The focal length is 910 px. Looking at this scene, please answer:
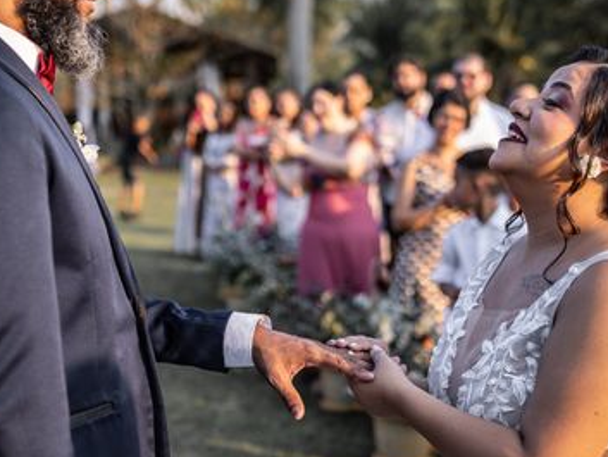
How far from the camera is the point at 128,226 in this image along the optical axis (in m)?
17.2

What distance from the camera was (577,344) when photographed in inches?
73.3

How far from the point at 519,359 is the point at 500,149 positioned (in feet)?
1.69

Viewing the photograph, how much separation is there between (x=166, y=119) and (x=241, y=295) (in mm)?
25374

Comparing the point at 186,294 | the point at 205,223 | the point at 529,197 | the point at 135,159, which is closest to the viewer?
the point at 529,197

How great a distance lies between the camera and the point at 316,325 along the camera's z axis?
22.8ft

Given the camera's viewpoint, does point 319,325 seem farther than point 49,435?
Yes

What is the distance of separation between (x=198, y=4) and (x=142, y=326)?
40159mm

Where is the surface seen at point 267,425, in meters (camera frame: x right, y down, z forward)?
(-0.27, 1.46, 6.71)

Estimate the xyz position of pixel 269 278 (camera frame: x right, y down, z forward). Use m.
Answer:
(-0.32, 0.47, 8.48)

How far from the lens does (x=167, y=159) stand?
1395 inches

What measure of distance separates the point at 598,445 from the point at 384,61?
34.5m

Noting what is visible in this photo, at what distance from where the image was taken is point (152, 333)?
231 cm

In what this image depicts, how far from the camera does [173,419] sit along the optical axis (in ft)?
22.0

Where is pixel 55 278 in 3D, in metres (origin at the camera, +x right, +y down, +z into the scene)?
(-0.47, 0.09, 1.68)

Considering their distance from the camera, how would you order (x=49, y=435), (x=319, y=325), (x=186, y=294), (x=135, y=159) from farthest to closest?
(x=135, y=159) > (x=186, y=294) > (x=319, y=325) > (x=49, y=435)

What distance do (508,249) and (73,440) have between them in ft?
4.21

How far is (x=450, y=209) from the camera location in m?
5.95

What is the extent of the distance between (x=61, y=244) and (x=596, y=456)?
3.80 ft

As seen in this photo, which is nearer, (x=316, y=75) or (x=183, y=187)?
(x=183, y=187)

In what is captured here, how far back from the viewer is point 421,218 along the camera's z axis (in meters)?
5.94

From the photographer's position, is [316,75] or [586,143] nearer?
[586,143]

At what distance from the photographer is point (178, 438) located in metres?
6.35
